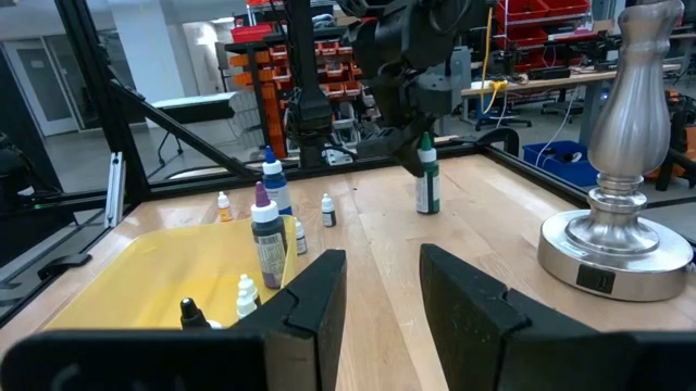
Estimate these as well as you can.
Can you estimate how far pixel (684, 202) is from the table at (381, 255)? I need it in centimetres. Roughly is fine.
266
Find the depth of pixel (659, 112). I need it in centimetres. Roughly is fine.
29
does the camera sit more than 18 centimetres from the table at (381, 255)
yes
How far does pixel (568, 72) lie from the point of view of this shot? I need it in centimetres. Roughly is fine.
251
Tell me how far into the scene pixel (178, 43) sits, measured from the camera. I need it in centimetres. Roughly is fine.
415
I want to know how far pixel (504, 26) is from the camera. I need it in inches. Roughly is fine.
139
